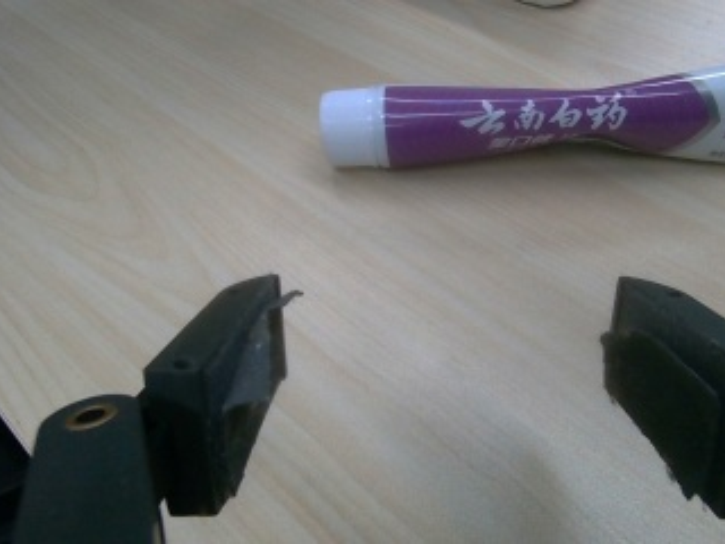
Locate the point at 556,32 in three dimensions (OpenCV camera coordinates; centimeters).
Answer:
(9.4, -11.6, 23.1)

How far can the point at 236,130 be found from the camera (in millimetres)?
209

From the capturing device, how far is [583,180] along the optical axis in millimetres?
177

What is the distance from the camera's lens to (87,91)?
232 mm

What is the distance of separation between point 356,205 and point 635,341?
114 millimetres

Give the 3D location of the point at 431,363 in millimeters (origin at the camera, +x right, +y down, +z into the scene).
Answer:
(21, 27, 144)

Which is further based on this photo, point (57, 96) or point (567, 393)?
point (57, 96)

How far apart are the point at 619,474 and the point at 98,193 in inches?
7.84

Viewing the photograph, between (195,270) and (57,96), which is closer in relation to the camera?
(195,270)

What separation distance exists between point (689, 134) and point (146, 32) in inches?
9.89

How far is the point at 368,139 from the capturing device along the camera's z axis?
0.168 metres

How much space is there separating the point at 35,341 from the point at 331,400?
0.096m

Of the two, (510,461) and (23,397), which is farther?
(23,397)

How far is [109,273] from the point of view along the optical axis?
0.173 meters

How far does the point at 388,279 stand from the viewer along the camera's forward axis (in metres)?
0.161

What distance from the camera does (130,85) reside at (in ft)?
0.760

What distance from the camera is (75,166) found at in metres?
0.204

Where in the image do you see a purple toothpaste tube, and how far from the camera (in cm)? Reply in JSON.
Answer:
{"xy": [587, 114], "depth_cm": 15.3}
